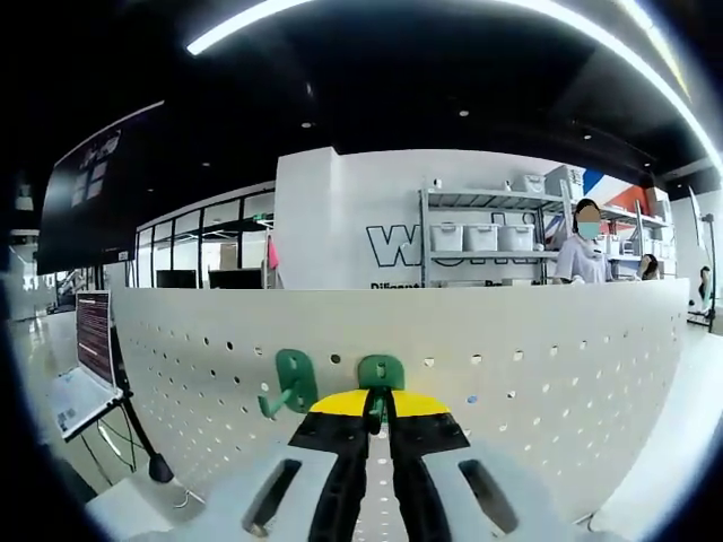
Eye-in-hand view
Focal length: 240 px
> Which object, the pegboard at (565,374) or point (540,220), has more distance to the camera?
point (540,220)
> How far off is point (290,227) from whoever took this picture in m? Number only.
2.52
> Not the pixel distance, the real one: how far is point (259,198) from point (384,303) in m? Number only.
3.97
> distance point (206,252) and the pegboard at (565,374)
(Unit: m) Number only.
4.74
